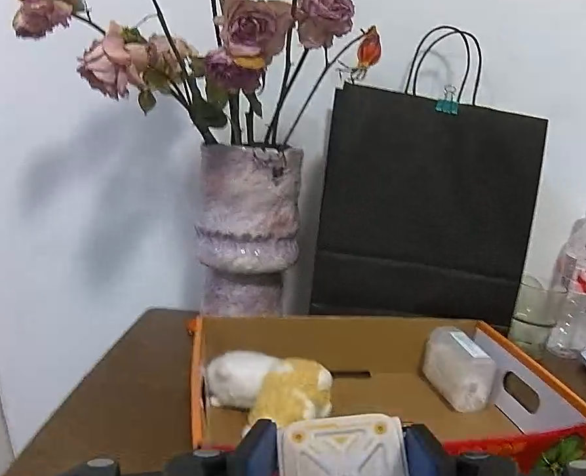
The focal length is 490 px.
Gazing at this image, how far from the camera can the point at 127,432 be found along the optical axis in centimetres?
39.4

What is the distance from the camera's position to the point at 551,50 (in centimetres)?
59.5

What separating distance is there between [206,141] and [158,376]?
0.270m

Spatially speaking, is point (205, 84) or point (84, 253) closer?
point (205, 84)

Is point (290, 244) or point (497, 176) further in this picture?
point (290, 244)

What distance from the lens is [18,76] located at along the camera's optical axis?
673mm

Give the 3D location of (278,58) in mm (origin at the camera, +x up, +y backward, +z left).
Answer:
(243, -631, 23)

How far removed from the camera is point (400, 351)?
1.751 ft

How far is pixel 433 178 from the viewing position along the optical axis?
55.4cm

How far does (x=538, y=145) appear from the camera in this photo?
0.514 m

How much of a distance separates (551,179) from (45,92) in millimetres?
770

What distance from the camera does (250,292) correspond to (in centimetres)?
59.1

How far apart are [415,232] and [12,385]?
764mm

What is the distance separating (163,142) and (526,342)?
58.7 cm

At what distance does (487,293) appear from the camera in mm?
557

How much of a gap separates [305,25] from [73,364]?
0.645 metres

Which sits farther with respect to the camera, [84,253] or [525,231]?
[84,253]

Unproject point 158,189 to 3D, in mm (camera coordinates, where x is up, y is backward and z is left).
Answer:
(73, -691, 195)

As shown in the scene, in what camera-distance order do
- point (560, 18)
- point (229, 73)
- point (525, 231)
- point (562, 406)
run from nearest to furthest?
point (562, 406), point (229, 73), point (525, 231), point (560, 18)

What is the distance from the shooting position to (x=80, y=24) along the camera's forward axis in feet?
2.140

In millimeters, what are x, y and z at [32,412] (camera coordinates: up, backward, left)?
(-306, -792, 504)

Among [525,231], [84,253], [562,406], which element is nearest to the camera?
[562,406]

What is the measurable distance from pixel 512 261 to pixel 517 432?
20.9 cm
